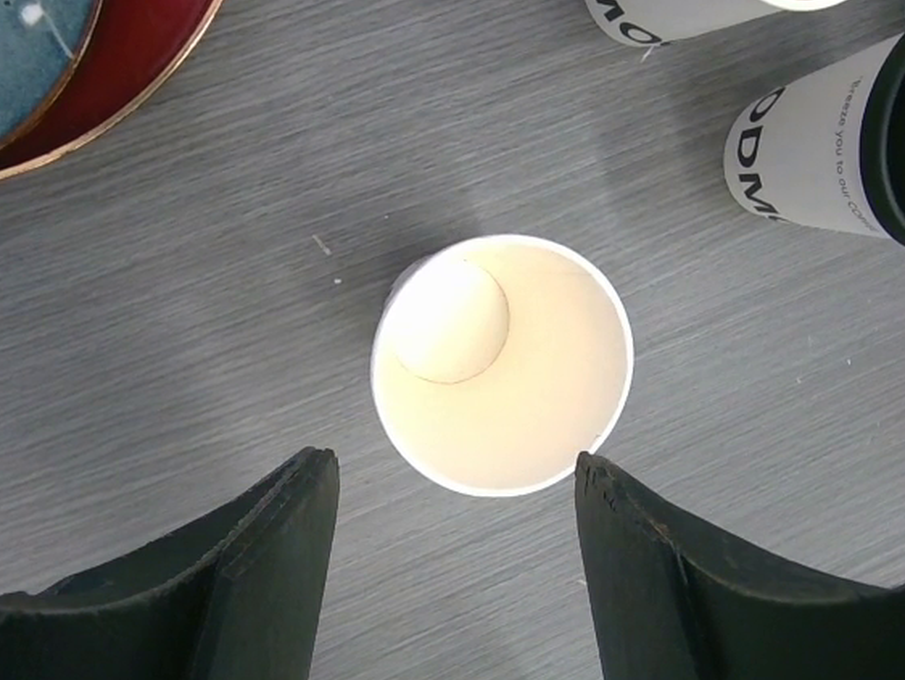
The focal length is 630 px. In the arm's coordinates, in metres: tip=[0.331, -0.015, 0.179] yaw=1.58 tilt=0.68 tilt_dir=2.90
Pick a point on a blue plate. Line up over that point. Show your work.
Blue plate: pixel (18, 42)
Spot straight below the gripper: (400, 367)
Gap right in the image ≈ -0.135 m
Gap up in the image ≈ 0.121 m
Image right, in the arm's axes = (cos(yaw), sin(yaw)) = (cos(1.58), sin(1.58)) = (-0.009, 1.000)
Image up, in the arm's axes = (-sin(yaw), cos(yaw)) = (-1.000, -0.009)
Move = gap right × image right + gap up × image up = -0.135 × (-0.009, 1.000) + 0.121 × (-1.000, -0.009) = (-0.120, -0.136) m
Goal = tip + move = (0.331, -0.015) + (-0.120, -0.136) = (0.211, -0.151) m
Length of the move = √((-0.120)² + (-0.136)²) = 0.181 m
Already lined up (within 0.02 m)? 0.181 ≥ 0.02, so no
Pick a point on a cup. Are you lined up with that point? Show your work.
Cup: pixel (501, 363)
Spot straight below the gripper: (400, 367)
Gap right in the image ≈ 0.052 m
Gap up in the image ≈ -0.006 m
Image right, in the arm's axes = (cos(yaw), sin(yaw)) = (cos(1.58), sin(1.58)) = (-0.009, 1.000)
Image up, in the arm's axes = (-sin(yaw), cos(yaw)) = (-1.000, -0.009)
Move = gap right × image right + gap up × image up = 0.052 × (-0.009, 1.000) + (-0.006) × (-1.000, -0.009) = (0.006, 0.052) m
Goal = tip + move = (0.331, -0.015) + (0.006, 0.052) = (0.337, 0.037) m
Length of the move = √(0.006² + 0.052²) = 0.052 m
Lined up (within 0.02 m)? 0.052 ≥ 0.02, so no
